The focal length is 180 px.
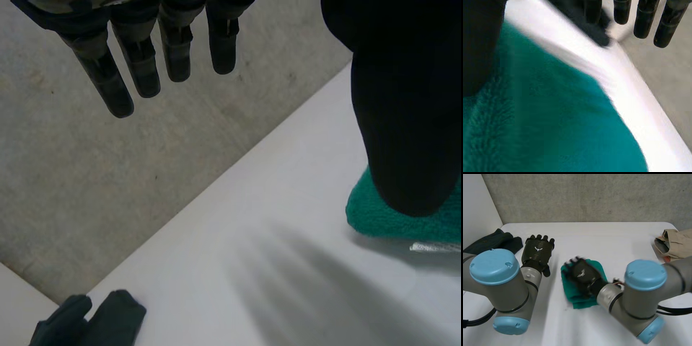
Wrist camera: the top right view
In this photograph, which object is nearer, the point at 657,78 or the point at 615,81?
the point at 615,81

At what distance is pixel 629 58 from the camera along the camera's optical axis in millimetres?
848

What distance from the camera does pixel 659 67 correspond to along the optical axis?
723 mm

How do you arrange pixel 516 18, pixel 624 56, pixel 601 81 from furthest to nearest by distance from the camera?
1. pixel 624 56
2. pixel 601 81
3. pixel 516 18

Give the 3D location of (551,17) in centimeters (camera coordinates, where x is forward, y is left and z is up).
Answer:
(45.5, 6.5, 17.1)

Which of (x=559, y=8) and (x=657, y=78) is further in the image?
(x=657, y=78)

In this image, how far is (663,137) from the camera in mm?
461

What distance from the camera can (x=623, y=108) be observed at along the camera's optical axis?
1.309ft

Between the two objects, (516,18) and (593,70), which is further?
(593,70)

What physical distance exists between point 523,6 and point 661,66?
0.573 meters

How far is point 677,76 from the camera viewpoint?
658mm

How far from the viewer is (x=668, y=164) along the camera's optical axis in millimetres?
371

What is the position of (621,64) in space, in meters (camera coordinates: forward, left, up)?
(0.652, -0.162, 0.078)

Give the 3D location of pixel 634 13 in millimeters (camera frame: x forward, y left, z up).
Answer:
(817, -263, 334)

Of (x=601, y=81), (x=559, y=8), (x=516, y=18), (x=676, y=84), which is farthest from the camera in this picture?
(x=676, y=84)

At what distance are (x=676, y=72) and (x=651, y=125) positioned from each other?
0.322 meters

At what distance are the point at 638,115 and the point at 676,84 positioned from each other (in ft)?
1.058

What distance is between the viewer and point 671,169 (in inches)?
14.43

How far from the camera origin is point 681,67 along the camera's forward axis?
2.163 feet

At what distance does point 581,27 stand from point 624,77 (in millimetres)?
205

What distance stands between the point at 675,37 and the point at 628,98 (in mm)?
424

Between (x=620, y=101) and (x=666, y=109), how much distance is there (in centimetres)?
34.3

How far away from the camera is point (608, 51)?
63.5cm
